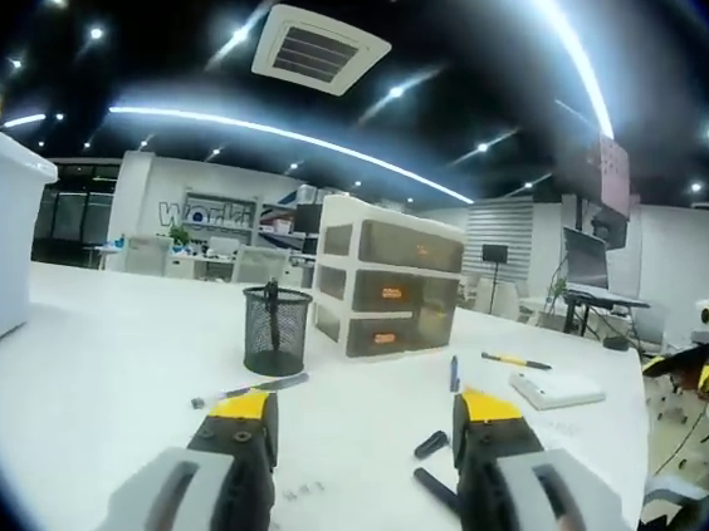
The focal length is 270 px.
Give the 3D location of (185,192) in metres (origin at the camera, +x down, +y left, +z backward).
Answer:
(-1.392, 3.224, -4.175)

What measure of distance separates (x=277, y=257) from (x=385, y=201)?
14.424 feet

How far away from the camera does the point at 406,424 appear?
0.705ft

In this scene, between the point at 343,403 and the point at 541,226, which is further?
the point at 541,226

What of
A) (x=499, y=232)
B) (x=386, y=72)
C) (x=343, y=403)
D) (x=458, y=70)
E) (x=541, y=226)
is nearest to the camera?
(x=343, y=403)

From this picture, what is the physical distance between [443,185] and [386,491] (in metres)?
5.380

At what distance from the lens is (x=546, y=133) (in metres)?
2.362

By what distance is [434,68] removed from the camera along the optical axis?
1.936 metres

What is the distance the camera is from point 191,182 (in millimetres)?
4254

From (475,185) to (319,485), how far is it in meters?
5.323

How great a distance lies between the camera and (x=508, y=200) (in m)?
4.654

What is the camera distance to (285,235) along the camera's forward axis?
193.75 inches

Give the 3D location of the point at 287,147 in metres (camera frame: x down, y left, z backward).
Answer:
(-2.054, 1.184, -4.202)

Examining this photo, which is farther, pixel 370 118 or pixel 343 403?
pixel 370 118

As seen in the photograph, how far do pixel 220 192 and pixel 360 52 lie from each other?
4.033 metres

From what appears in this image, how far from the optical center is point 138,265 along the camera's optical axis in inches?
63.71

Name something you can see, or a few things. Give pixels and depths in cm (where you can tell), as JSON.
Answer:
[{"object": "blue pen", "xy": [454, 372], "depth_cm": 34.2}, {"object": "yellow pen", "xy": [516, 360], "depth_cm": 39.2}, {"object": "grey pen", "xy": [254, 389]}, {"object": "black mesh pen cup", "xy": [273, 330]}, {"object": "white desk", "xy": [109, 378]}]

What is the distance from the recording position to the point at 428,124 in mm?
3001
